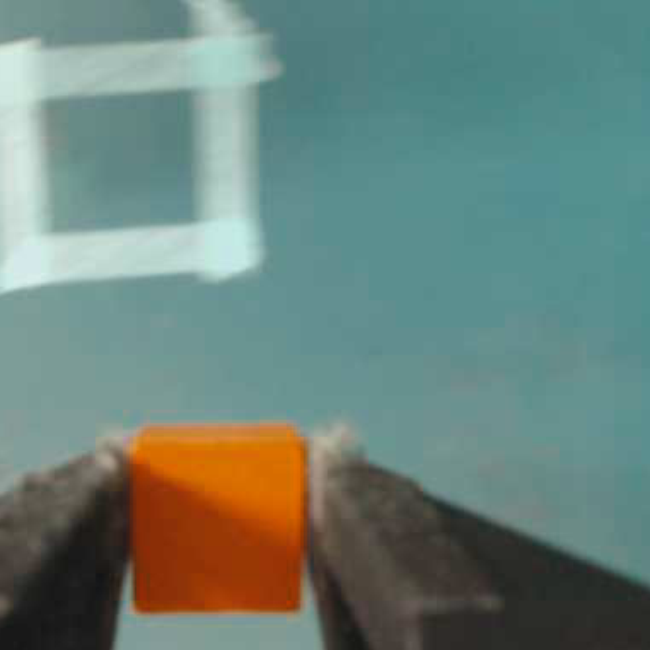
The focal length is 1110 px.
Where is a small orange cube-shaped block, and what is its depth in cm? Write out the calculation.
Pixel: (217, 517)
Opposite edges: (217, 426), (220, 612)
Size in the image = √((220 - 217)² + (612 - 426)²) = 186 px
Actual size ≈ 2.6 cm
Distance = focal length × actual size / size in the image = 1110 × 2.6 / 186 = 15.5 cm
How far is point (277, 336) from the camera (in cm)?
28.5
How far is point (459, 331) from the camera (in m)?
0.286
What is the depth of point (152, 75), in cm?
27.9
